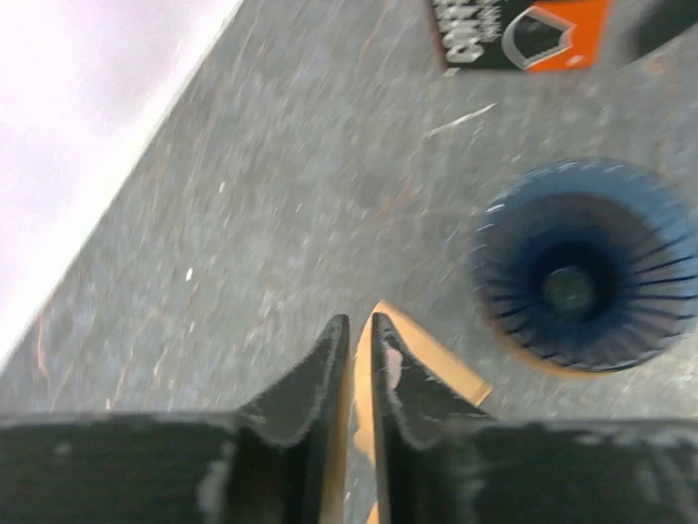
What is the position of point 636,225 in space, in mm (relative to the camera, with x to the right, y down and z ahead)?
(135, -17, 223)

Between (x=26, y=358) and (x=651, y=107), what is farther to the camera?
(x=26, y=358)

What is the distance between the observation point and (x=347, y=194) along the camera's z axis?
47.0 centimetres

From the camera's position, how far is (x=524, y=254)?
25.3 cm

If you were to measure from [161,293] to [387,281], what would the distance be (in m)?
0.246

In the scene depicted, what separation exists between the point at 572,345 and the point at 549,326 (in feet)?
0.077

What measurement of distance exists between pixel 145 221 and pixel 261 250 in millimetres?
155

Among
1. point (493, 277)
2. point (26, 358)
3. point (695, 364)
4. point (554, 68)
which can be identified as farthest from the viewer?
point (26, 358)

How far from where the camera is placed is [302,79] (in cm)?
51.9

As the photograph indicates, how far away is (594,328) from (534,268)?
0.045 metres

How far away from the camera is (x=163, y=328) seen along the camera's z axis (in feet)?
1.662

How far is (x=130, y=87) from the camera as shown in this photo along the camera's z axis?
0.549m

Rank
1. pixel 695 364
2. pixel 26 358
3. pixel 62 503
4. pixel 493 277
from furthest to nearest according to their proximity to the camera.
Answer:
pixel 26 358
pixel 695 364
pixel 493 277
pixel 62 503

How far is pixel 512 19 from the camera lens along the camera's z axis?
37.2 cm

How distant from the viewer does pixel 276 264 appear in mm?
479

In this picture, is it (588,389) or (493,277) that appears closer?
(493,277)

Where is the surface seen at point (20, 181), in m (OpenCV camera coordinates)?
(-0.338, -0.082, 0.511)

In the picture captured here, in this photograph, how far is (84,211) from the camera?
57.1 cm

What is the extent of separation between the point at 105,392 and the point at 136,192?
0.221 meters

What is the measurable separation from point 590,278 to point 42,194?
54.3 cm

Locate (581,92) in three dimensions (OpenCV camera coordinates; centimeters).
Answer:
(20.2, -14.7, 41.5)

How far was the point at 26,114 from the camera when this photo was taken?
0.483m

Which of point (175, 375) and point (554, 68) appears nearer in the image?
point (554, 68)
